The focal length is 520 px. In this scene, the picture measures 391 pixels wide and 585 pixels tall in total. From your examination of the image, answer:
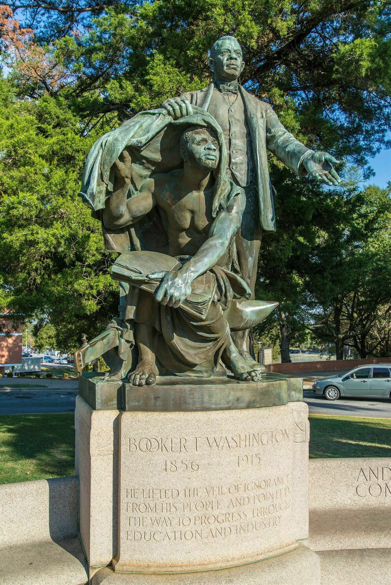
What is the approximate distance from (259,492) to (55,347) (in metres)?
34.6

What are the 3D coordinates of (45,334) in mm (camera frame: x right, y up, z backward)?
(-11902, -3307, -40750)

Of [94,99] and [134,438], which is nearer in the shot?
[134,438]

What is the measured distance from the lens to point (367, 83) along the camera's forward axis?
1228cm

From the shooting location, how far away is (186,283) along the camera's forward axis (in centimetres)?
309

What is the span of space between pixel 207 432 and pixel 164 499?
0.45 meters

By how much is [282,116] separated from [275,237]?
2.94 metres

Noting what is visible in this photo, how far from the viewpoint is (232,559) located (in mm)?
2975

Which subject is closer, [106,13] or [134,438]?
[134,438]

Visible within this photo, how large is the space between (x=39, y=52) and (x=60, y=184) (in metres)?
5.03

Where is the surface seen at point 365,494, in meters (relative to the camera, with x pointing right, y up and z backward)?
(1.35, -1.61, -4.10)

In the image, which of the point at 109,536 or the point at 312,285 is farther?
the point at 312,285

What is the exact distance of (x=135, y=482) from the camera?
2961mm

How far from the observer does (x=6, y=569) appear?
3041 mm

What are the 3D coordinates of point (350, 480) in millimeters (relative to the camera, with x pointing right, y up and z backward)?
(1222, -1484, -4062)

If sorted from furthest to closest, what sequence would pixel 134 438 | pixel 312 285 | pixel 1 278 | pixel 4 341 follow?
pixel 4 341 > pixel 312 285 > pixel 1 278 > pixel 134 438

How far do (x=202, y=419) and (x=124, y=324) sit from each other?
0.94 metres

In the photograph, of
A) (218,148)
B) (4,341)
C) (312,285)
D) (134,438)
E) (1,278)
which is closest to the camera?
(134,438)

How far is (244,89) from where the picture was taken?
14.3 ft

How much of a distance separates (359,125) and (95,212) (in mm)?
11856

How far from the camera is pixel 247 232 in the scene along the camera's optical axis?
4227 mm

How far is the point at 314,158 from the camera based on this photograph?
12.4 ft

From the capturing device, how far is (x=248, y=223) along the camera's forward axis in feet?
13.8
